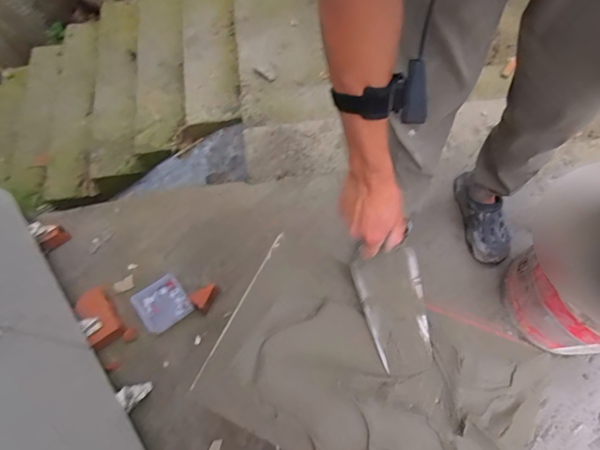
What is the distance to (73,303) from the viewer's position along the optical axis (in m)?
1.00

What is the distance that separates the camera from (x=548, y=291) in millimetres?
747

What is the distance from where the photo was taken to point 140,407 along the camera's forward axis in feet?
3.01

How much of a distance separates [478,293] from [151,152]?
1.75m

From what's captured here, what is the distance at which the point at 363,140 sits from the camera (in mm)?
452

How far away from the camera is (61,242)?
111.5 cm

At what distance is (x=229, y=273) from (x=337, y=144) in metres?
0.60

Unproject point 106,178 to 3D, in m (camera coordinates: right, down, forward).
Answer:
(-1.070, -0.263, 2.272)

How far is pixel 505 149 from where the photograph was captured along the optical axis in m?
0.75

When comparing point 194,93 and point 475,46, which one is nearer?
point 475,46

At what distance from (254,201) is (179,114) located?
1290mm

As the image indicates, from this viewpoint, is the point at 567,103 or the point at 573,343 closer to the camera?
the point at 567,103

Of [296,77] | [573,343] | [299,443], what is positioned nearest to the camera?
[299,443]

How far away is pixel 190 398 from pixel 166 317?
206 millimetres

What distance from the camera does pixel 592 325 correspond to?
658 millimetres

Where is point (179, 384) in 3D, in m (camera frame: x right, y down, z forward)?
(-0.278, 0.371, 0.932)

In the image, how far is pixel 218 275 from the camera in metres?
1.05

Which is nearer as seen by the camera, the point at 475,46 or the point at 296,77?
the point at 475,46

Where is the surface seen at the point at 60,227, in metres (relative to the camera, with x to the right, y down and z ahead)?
(-0.647, 0.008, 1.121)

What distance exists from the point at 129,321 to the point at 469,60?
94.1 centimetres

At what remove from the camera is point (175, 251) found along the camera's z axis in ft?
3.55

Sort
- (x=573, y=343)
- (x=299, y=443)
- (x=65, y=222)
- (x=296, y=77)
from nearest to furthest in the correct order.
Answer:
1. (x=299, y=443)
2. (x=573, y=343)
3. (x=65, y=222)
4. (x=296, y=77)

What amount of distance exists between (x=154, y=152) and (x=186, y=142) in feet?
0.57
